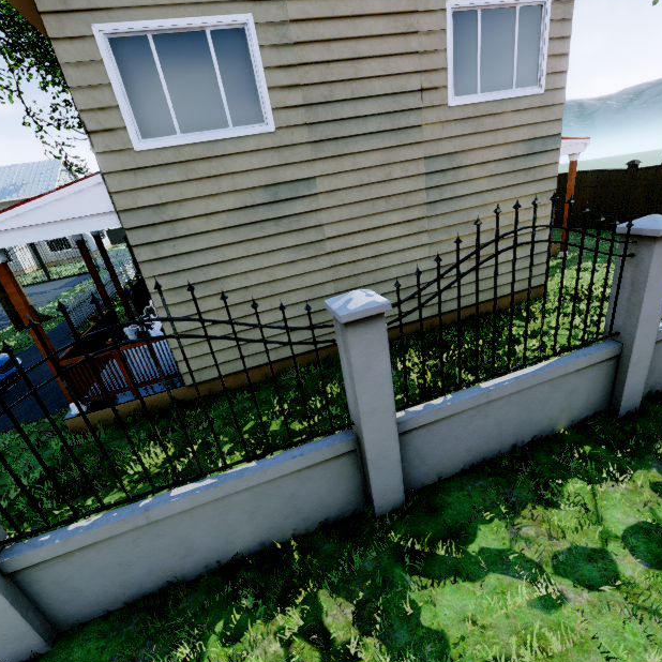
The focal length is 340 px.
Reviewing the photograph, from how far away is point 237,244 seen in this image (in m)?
5.60

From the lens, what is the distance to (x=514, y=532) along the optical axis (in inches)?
126

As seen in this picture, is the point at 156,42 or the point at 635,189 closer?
the point at 156,42

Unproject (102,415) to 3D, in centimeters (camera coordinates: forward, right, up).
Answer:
(592, -395, -145)

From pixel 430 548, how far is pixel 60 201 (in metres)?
6.23

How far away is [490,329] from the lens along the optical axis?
688 centimetres

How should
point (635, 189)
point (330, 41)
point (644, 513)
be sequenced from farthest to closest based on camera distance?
1. point (635, 189)
2. point (330, 41)
3. point (644, 513)

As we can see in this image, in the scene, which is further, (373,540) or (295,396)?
(295,396)

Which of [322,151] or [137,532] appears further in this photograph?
[322,151]

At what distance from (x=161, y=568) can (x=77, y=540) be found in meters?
0.78

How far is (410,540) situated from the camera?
325cm

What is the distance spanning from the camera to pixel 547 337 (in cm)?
630

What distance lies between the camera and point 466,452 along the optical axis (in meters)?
3.85

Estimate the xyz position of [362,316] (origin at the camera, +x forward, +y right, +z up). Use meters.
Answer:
(2.68, 0.25, 0.11)

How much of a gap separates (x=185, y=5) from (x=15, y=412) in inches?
318

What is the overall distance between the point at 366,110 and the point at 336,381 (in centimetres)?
444

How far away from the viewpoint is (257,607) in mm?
2985

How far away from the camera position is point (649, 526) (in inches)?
121

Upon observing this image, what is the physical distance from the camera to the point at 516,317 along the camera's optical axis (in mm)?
7255

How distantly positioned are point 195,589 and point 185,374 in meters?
3.57

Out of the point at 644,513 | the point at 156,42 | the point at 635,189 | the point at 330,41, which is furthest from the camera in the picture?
the point at 635,189

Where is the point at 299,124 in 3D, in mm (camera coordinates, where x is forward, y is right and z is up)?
(5275, -486, 3169)

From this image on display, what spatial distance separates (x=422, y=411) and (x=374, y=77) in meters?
5.14
